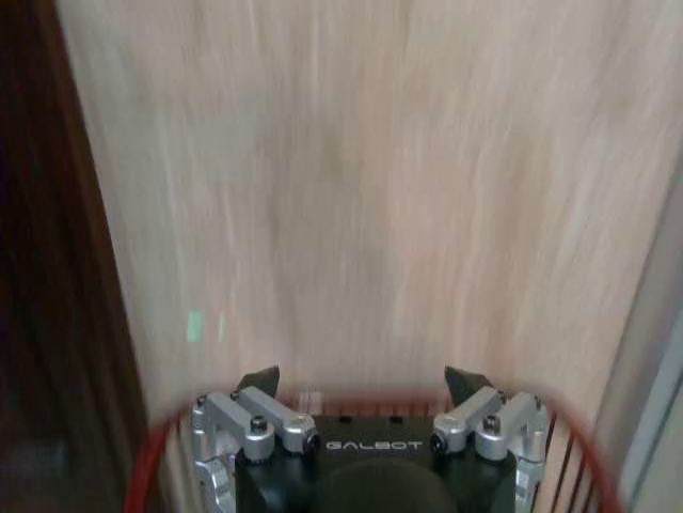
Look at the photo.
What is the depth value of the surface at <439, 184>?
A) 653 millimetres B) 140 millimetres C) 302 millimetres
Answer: C
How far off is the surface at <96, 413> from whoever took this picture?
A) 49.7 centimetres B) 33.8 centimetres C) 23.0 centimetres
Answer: B
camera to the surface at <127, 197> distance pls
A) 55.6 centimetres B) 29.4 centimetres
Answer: B
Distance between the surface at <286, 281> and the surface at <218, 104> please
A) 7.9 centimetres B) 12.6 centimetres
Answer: B
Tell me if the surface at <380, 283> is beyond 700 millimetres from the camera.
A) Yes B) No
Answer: B
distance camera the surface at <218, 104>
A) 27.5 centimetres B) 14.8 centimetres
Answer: A
